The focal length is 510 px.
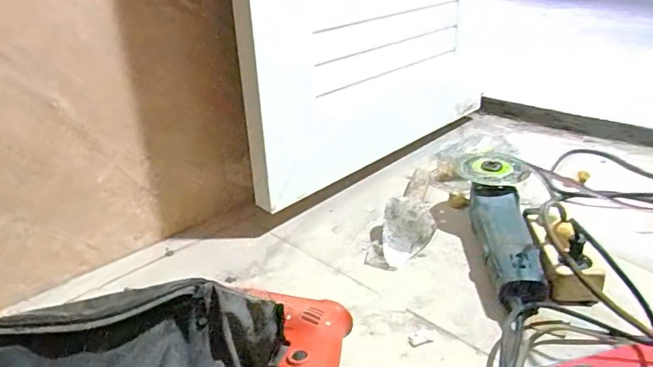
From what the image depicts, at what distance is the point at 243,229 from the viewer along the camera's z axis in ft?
2.525

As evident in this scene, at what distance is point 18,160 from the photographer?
1.955 feet

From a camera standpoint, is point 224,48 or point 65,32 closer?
point 65,32

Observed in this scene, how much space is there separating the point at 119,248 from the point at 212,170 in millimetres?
169

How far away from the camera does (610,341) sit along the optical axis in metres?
0.531

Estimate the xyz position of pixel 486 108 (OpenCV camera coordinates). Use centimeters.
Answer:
(36.3, -17.1, 116.2)

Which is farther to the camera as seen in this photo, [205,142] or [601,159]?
[601,159]

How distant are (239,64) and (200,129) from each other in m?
0.112

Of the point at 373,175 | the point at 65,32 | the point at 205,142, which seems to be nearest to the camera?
the point at 65,32

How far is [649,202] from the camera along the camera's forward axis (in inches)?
29.86

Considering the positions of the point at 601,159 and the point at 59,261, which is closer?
the point at 59,261

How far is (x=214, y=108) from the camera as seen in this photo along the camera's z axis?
706 mm

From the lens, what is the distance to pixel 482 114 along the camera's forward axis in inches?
45.84

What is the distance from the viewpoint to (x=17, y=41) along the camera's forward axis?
0.547 metres

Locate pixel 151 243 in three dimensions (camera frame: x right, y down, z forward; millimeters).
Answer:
(-252, 87, 737)

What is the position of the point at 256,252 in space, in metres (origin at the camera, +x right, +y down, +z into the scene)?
(-0.100, 0.099, 0.734)

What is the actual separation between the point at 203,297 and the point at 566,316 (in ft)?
1.286

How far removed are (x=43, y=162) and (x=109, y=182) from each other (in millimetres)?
82

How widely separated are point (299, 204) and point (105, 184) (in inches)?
10.95

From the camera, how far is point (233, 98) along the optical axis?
27.55 inches

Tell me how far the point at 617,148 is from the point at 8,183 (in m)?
0.988

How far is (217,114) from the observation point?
71.1cm

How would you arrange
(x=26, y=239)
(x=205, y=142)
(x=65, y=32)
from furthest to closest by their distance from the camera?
1. (x=205, y=142)
2. (x=26, y=239)
3. (x=65, y=32)
